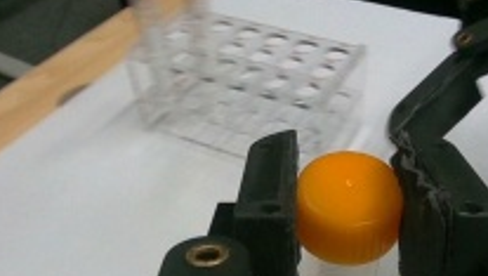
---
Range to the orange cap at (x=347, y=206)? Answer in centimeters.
9 centimeters
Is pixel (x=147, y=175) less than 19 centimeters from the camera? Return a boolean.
False
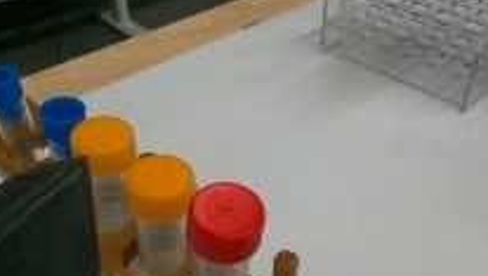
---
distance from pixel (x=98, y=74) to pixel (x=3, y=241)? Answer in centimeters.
46 centimeters
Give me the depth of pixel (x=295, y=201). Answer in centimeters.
33 centimeters
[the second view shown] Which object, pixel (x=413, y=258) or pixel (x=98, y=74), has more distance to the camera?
Pixel (x=98, y=74)
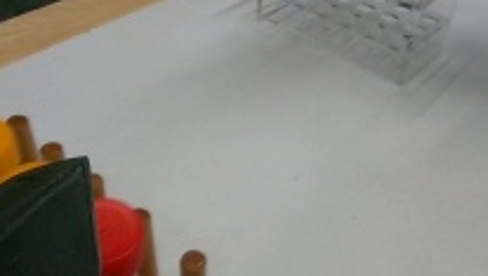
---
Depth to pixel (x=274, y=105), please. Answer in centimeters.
39 centimeters
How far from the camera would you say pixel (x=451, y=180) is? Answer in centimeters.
33 centimeters
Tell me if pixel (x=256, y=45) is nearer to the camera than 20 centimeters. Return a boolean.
False
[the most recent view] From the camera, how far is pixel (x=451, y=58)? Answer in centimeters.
45 centimeters
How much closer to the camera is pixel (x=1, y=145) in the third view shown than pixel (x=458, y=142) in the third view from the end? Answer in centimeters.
21 centimeters
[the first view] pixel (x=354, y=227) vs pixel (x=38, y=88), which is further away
Pixel (x=38, y=88)
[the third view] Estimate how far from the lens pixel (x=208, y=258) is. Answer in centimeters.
28 centimeters
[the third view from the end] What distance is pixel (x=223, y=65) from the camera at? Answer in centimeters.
36 centimeters
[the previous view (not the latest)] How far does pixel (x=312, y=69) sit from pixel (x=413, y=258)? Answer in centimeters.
23 centimeters
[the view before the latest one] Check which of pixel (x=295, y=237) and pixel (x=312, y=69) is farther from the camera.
Pixel (x=312, y=69)
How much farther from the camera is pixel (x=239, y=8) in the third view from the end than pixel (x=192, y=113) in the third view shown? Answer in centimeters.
20 centimeters
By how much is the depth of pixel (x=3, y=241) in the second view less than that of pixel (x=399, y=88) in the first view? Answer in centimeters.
37 centimeters
